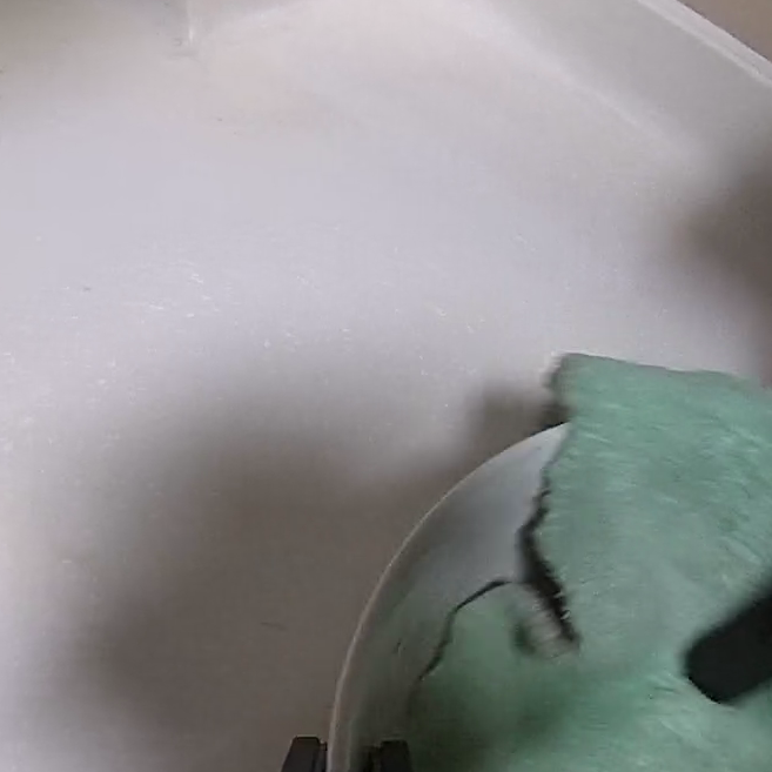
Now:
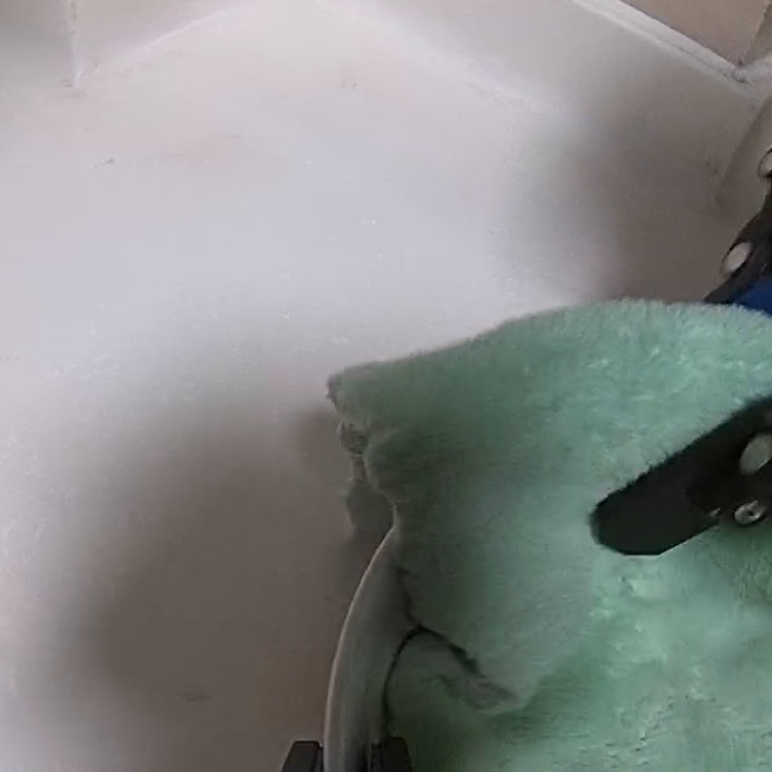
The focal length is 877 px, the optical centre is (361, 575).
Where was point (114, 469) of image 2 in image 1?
[209, 407]
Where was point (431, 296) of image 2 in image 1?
[524, 283]
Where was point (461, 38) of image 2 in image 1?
[563, 47]
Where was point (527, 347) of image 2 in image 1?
moved
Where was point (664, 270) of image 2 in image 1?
[742, 288]
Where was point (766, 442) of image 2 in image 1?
moved
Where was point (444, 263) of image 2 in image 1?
[538, 255]
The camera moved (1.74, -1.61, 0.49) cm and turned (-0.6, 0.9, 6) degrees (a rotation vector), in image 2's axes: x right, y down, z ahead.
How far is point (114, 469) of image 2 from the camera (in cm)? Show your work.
In image 1: (209, 407)
Lens distortion: too large to triangulate
Depth by eye ≈ 24.3 cm
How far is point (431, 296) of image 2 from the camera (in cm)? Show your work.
In image 1: (524, 283)
Lens distortion: too large to triangulate
Depth by eye ≈ 28.7 cm
